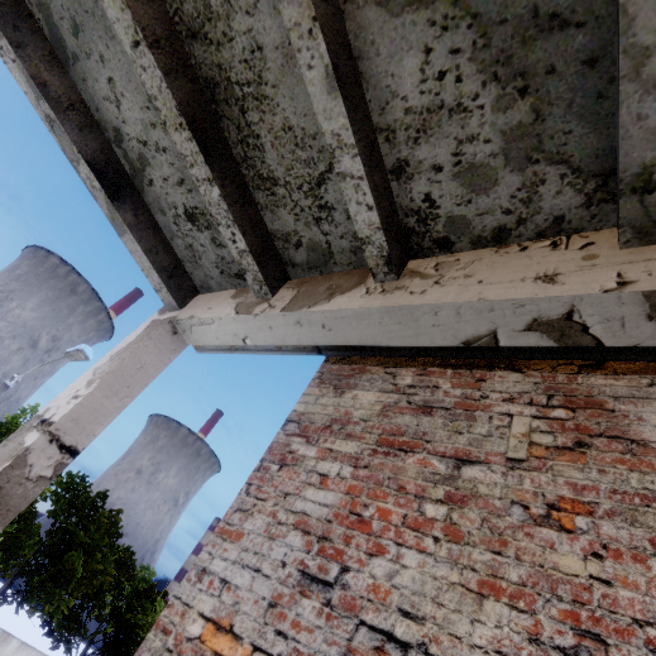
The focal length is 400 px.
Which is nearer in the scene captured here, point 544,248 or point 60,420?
point 544,248

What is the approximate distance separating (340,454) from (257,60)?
2.44 meters

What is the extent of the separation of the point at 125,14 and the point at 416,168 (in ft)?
5.95

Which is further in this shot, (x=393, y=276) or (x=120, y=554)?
(x=120, y=554)

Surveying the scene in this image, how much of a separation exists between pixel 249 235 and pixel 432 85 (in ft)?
4.77

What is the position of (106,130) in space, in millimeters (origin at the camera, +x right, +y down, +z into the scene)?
(-1704, -1511, 3013)

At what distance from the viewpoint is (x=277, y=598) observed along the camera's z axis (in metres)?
1.99

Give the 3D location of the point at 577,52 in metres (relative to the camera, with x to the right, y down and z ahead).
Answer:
(1.10, -1.22, 1.88)

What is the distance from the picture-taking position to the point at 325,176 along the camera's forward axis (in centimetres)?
264

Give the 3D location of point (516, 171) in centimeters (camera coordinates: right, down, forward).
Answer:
(100, -84, 225)

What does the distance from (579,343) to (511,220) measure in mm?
808

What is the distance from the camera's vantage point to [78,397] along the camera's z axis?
2.87m

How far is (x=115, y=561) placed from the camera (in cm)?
2283

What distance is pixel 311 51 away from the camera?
1965 mm

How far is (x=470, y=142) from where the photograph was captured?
88.2 inches

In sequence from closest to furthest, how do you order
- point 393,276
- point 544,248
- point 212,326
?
point 544,248, point 393,276, point 212,326

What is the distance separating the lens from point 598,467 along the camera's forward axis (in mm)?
2008

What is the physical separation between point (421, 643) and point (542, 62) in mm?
2593

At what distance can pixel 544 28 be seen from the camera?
187 centimetres

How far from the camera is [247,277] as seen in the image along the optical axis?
3040 mm

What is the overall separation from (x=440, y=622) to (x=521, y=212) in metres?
2.09

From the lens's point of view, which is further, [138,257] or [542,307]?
[138,257]

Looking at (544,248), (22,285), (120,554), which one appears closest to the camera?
(544,248)
